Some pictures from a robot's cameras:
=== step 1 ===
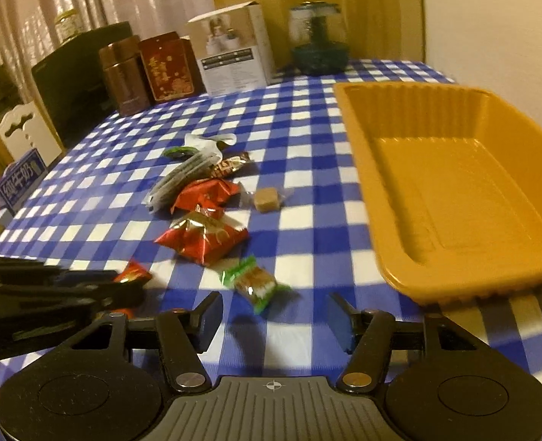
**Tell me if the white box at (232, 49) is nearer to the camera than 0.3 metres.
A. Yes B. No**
B.

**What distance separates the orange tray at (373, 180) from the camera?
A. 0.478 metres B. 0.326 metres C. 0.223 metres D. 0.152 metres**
D.

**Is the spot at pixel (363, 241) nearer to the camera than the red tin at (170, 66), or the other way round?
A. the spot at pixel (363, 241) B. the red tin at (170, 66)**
A.

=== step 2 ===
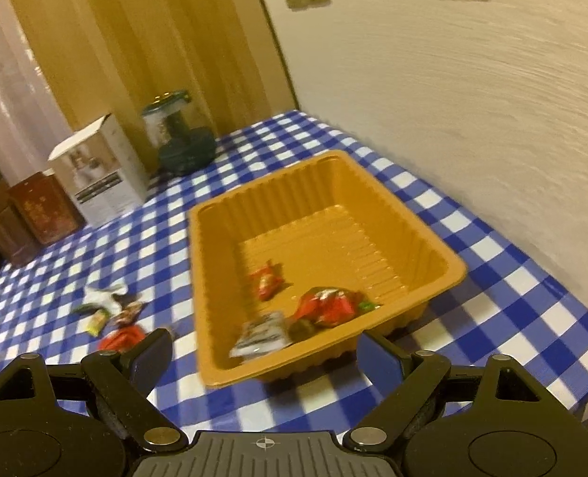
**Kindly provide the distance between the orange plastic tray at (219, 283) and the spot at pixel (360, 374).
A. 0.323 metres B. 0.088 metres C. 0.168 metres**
C.

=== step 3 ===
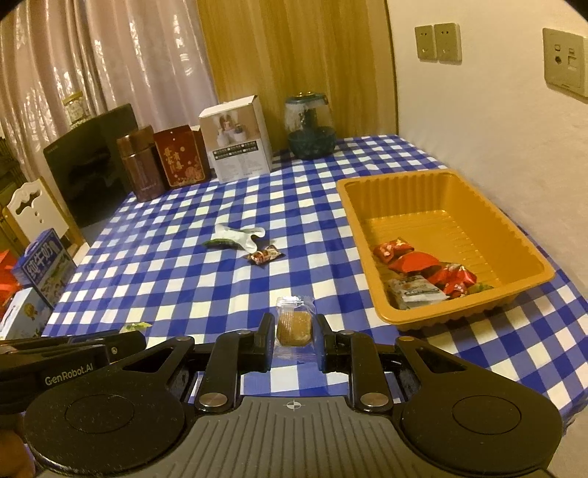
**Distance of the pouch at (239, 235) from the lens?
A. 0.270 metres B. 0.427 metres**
B.

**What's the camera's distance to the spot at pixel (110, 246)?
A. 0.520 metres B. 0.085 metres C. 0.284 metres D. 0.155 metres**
A.

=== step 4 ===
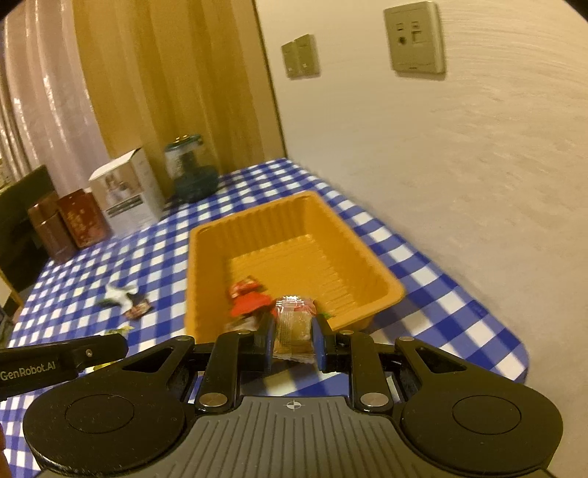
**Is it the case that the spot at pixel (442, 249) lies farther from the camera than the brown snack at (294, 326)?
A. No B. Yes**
B.

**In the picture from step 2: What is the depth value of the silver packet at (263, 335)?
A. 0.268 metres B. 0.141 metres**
A.

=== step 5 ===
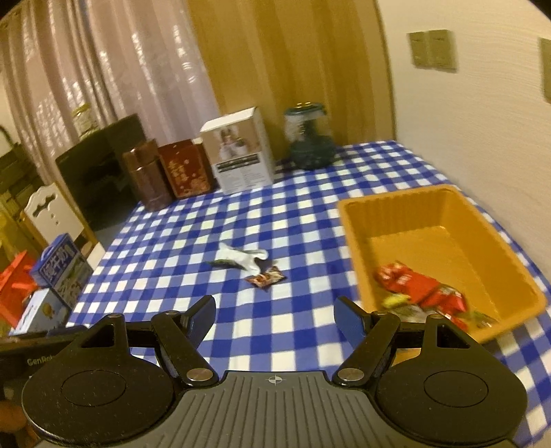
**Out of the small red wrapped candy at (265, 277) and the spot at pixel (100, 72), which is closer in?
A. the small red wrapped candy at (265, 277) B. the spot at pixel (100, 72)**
A.

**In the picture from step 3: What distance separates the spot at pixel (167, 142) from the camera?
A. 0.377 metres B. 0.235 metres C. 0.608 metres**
C.

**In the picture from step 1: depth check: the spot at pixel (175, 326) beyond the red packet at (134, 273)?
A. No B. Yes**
A.

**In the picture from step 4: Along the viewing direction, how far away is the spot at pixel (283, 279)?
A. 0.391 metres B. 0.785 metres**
A.

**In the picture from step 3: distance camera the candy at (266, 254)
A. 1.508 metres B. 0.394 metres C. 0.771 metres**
B.

